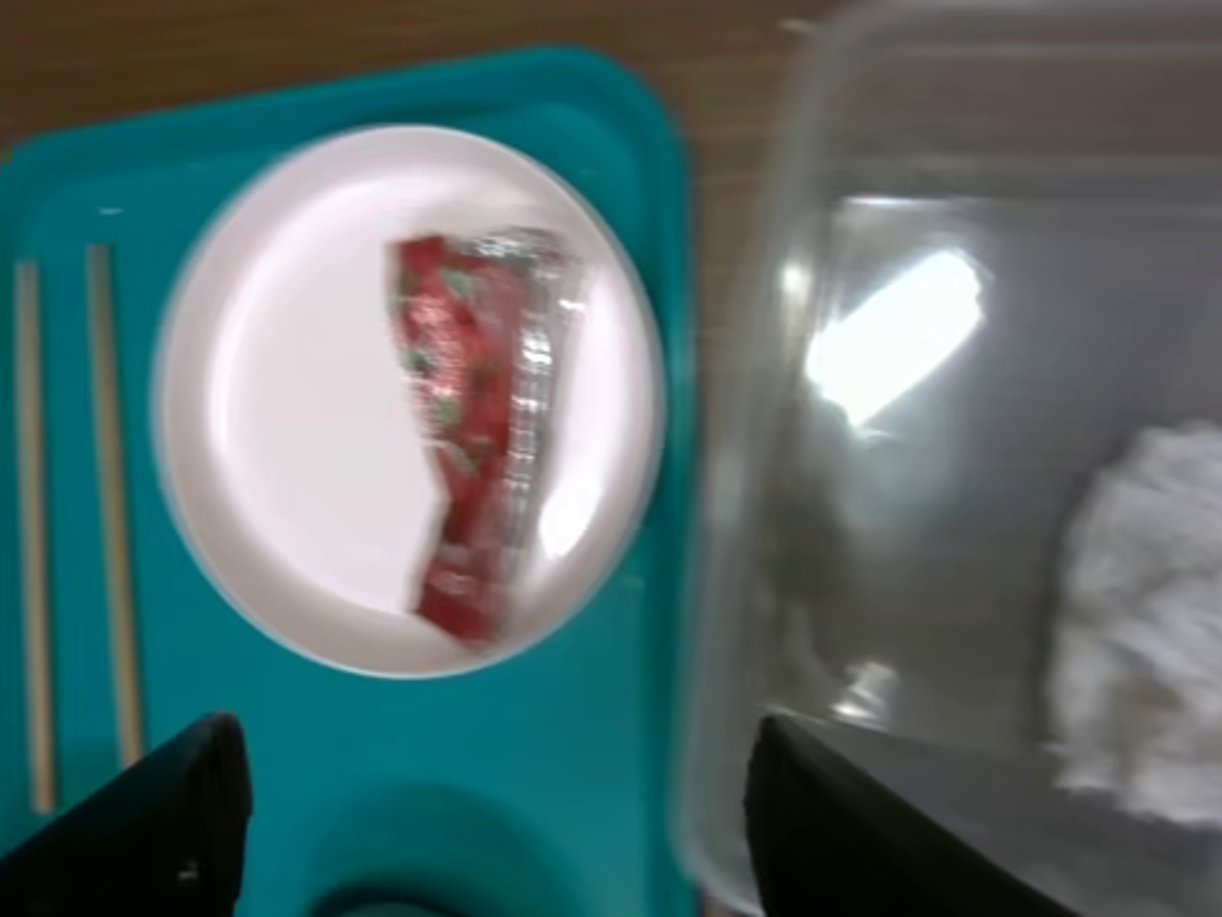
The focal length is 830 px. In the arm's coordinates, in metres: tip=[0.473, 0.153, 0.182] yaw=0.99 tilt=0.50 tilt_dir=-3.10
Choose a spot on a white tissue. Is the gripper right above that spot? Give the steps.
White tissue: pixel (1182, 671)
Spot straight below the gripper: (668, 553)
Offset right in the image ≈ 0.128 m
Offset up in the image ≈ -0.020 m
Image right, in the arm's axes = (cos(yaw), sin(yaw)) = (cos(0.99), sin(0.99)) = (0.549, 0.836)
Image up, in the arm's axes = (-sin(yaw), cos(yaw)) = (-0.836, 0.549)
Move = offset right · image right + offset up · image up = 0.128 · (0.549, 0.836) + (-0.020) · (-0.836, 0.549) = (0.087, 0.096) m
New position = tip + move = (0.473, 0.153) + (0.087, 0.096) = (0.560, 0.249) m
Distance to move = √(0.087² + 0.096²) = 0.130 m
Lined up (within 0.02 m)? 0.130 ≥ 0.02, so no
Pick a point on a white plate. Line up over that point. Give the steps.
White plate: pixel (306, 500)
Spot straight below the gripper: (668, 553)
Offset right in the image ≈ -0.132 m
Offset up in the image ≈ 0.013 m
Image right, in the arm's axes = (cos(yaw), sin(yaw)) = (cos(0.99), sin(0.99)) = (0.549, 0.836)
Image up, in the arm's axes = (-sin(yaw), cos(yaw)) = (-0.836, 0.549)
Move = offset right · image right + offset up · image up = -0.132 · (0.549, 0.836) + 0.013 · (-0.836, 0.549) = (-0.083, -0.103) m
New position = tip + move = (0.473, 0.153) + (-0.083, -0.103) = (0.390, 0.050) m
Distance to move = √((-0.083)² + (-0.103)²) = 0.132 m
Lined up before the move (within 0.02 m)? 0.132 ≥ 0.02, so no
